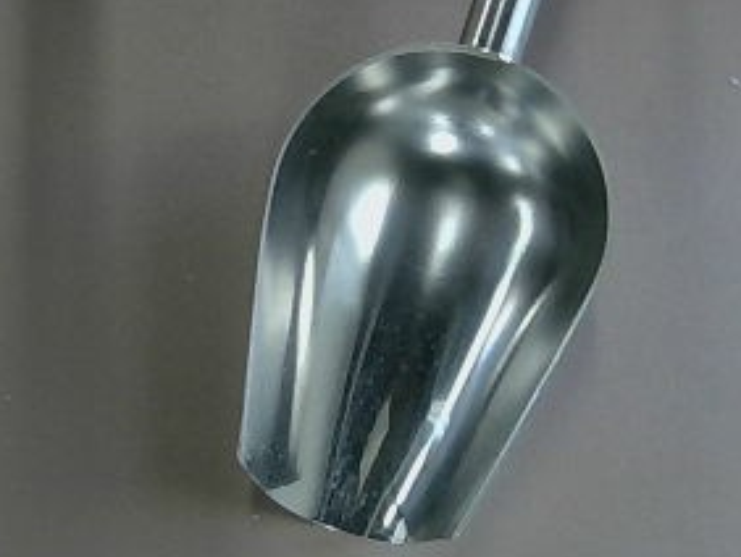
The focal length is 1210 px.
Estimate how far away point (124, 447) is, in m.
0.380
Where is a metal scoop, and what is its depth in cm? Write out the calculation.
Position in the image: (434, 232)
Edge pixels: (339, 81), (603, 186)
Apparent size = √((603 − 339)² + (186 − 81)²) = 284 px
Physical size ≈ 8.1 cm
Depth = focal length × physical size / apparent size = 1210 × 8.1 / 284 = 34.5 cm
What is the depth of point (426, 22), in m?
0.391
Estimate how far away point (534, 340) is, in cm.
35.3
